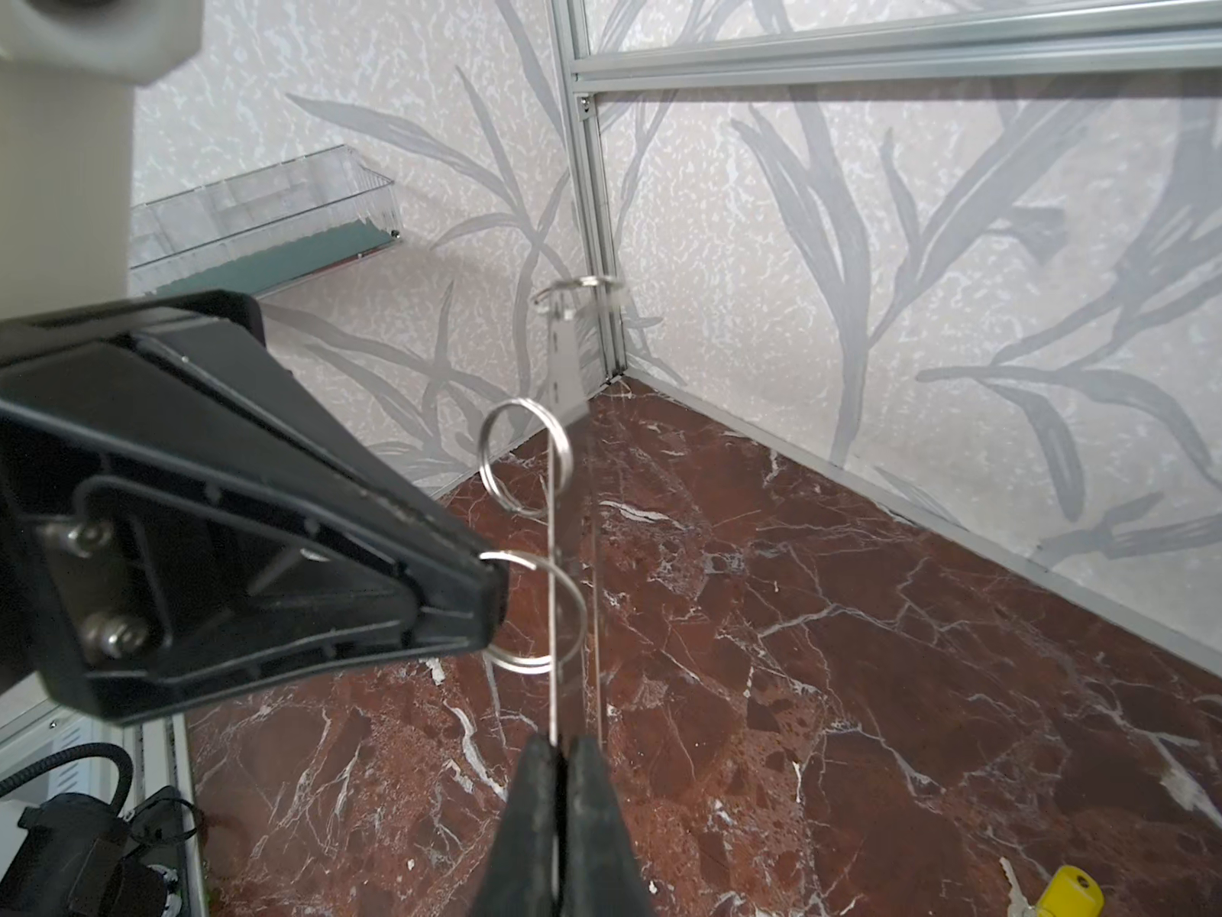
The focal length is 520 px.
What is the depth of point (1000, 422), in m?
0.47
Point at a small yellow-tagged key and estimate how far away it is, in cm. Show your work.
Position in the image: (1069, 880)
Opposite edges: (1045, 891), (1100, 891)
Span in the image = 1100 - 1045 = 55 px
Real span ≈ 3.3 cm
Distance from the camera = focal length * real span / span in the image = 520 * 3.3 / 55 = 31.2 cm
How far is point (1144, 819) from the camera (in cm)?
34.3
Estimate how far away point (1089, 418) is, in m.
0.42
